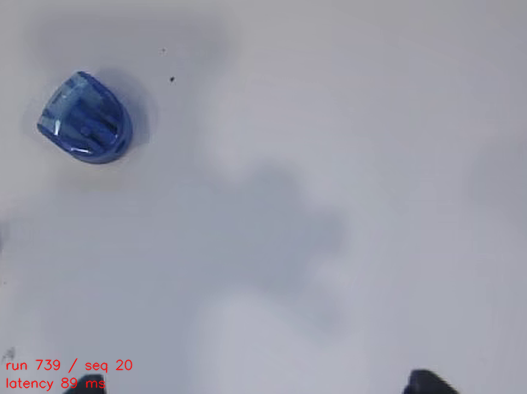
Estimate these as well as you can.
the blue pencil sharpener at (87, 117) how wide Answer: 4.2 cm
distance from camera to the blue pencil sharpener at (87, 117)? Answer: 28.1 cm
